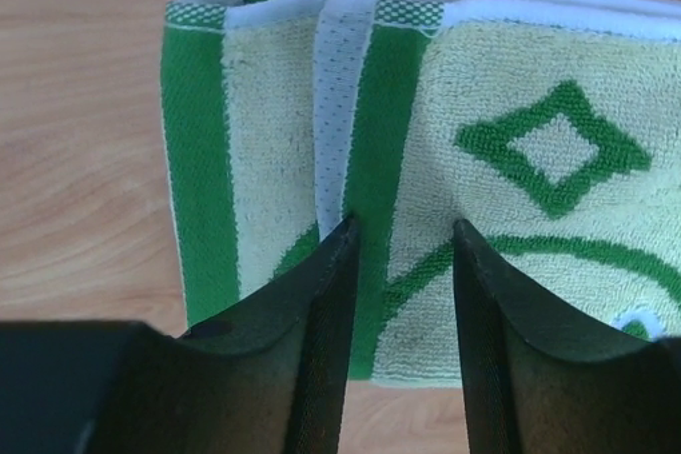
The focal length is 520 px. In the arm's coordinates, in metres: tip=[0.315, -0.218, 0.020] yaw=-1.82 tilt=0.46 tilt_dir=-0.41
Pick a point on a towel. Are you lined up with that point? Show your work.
Towel: pixel (630, 142)
Spot straight below the gripper: (405, 237)
Gap right in the picture: about 0.061 m
Gap up in the picture: about 0.029 m
Picture right, in the arm's axes = (cos(yaw), sin(yaw)) = (cos(-1.82), sin(-1.82)) = (-0.247, -0.969)
Picture up, in the arm's axes = (-sin(yaw), cos(yaw)) = (0.969, -0.247)
Move = gap right * picture right + gap up * picture up = 0.061 * (-0.247, -0.969) + 0.029 * (0.969, -0.247) = (0.013, -0.066) m
Goal = tip + move = (0.315, -0.218) + (0.013, -0.066) = (0.328, -0.284) m
Length of the move = sqrt(0.013^2 + (-0.066)^2) = 0.067 m
Lined up (within 0.02 m)? 0.067 >= 0.02, so no
